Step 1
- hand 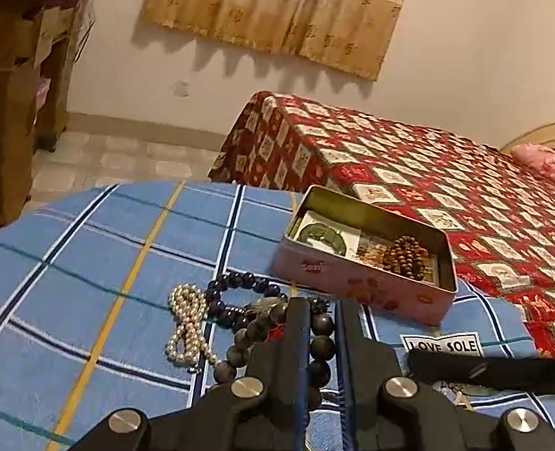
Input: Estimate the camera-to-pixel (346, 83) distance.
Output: About 243.6 centimeters.
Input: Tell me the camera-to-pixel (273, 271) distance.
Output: About 42.9 centimeters.
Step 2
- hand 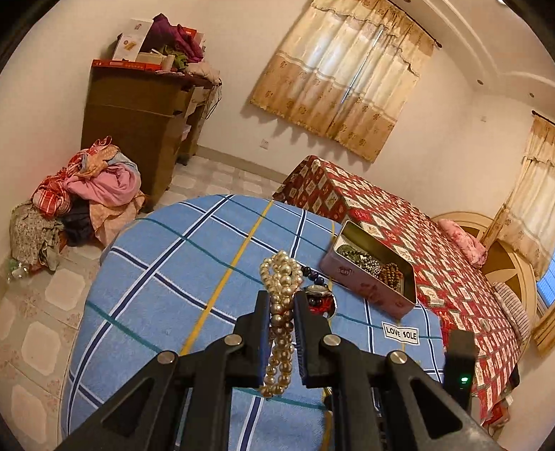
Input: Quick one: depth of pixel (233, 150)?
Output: About 217.7 centimeters.
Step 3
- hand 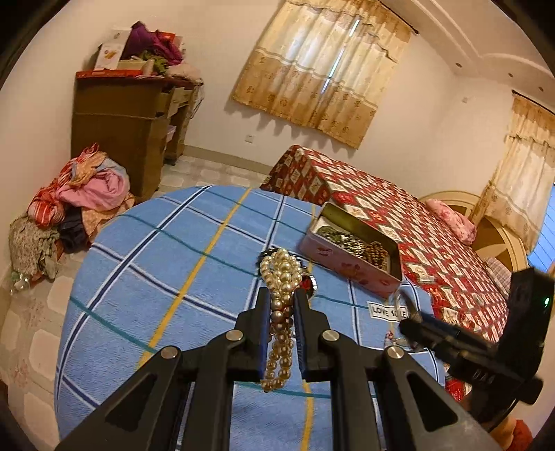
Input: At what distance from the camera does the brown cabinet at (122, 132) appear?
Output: About 76.9 centimeters.
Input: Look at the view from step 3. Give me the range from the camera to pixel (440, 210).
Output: About 161.1 centimeters.
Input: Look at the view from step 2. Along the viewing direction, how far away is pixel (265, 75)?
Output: About 170.2 centimeters.
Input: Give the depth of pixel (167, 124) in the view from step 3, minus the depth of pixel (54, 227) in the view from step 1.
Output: 64.1 centimeters.
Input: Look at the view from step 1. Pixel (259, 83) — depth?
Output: About 229.4 centimeters.
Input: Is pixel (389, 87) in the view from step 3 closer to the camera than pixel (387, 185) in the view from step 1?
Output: Nope.
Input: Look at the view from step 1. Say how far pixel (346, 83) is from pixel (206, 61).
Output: About 91.4 centimeters.
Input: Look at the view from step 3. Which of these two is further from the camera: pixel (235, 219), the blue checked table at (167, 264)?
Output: Pixel (235, 219).
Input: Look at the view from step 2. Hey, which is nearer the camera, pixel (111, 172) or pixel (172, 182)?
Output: Pixel (111, 172).
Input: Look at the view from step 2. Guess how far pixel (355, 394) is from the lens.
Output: About 4.5 centimeters.
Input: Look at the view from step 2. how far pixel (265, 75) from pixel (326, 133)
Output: About 85.5 centimeters.
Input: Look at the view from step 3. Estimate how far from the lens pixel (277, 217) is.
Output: About 42.8 centimeters.
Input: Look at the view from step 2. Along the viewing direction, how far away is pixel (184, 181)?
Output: About 159.9 centimeters.
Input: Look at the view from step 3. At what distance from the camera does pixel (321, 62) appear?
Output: About 155.1 centimeters.
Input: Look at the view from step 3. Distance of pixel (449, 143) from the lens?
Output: About 186.1 centimeters.
